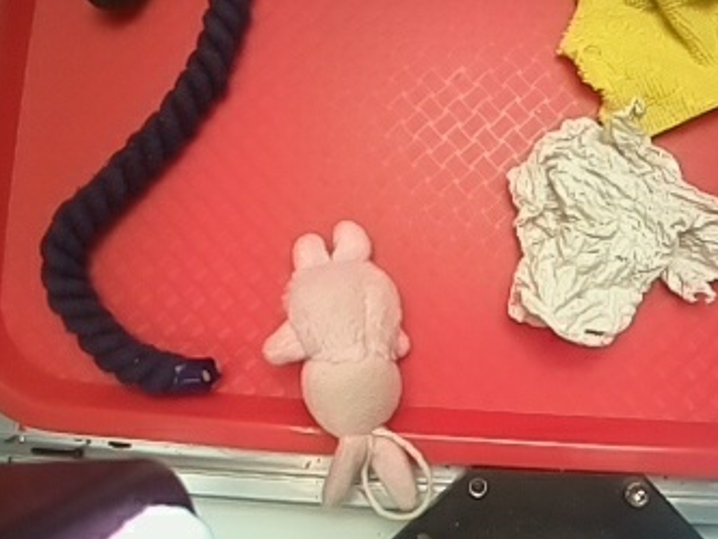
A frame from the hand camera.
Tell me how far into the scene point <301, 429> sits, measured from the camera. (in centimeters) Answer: It's 29.4 centimeters away.
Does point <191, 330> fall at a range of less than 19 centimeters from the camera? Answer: no
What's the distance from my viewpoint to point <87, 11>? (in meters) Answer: About 0.332 meters from the camera.
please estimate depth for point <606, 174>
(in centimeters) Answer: Approximately 28.4 centimeters.
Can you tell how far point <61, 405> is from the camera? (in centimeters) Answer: The depth is 31.1 centimeters.
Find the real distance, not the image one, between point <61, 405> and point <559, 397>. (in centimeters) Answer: Somewhere around 20.8 centimeters.
